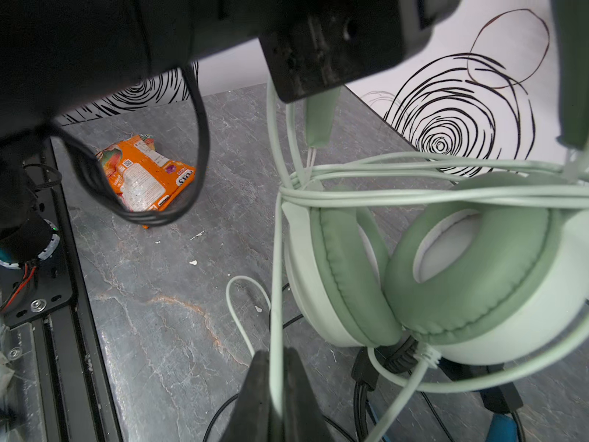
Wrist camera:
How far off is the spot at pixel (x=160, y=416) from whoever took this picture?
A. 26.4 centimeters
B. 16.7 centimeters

A. 26.4 centimeters

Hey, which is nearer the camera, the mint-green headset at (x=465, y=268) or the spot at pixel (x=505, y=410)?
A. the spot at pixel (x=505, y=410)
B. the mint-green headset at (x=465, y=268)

B. the mint-green headset at (x=465, y=268)

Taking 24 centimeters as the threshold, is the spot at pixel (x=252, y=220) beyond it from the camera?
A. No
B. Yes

B. Yes

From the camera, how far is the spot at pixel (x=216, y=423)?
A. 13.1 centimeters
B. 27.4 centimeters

B. 27.4 centimeters

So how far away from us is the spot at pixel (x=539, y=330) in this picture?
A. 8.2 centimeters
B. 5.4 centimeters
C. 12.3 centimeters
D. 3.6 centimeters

C. 12.3 centimeters

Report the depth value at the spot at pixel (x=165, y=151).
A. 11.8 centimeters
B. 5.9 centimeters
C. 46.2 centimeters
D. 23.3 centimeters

C. 46.2 centimeters

